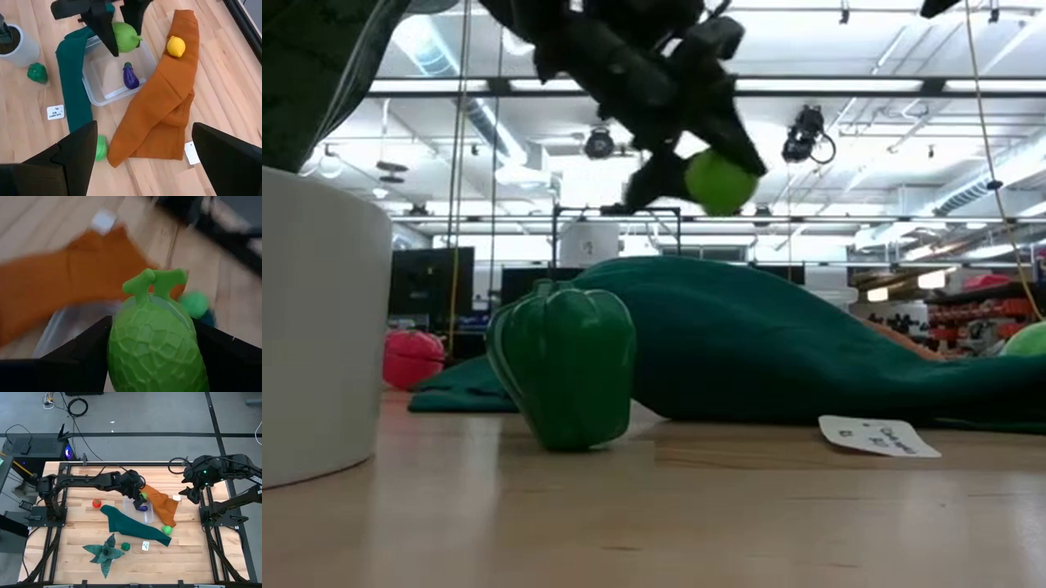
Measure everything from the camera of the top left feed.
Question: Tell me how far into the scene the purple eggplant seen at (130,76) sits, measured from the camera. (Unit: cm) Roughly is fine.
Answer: 43 cm

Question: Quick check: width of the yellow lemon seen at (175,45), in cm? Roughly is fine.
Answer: 5 cm

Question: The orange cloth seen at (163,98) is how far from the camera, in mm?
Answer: 388 mm

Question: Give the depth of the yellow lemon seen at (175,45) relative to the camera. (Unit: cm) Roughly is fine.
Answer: 43 cm

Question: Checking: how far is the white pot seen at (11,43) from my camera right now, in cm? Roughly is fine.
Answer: 45 cm

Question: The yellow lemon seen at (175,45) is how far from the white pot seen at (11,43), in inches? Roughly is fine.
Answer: 16 in

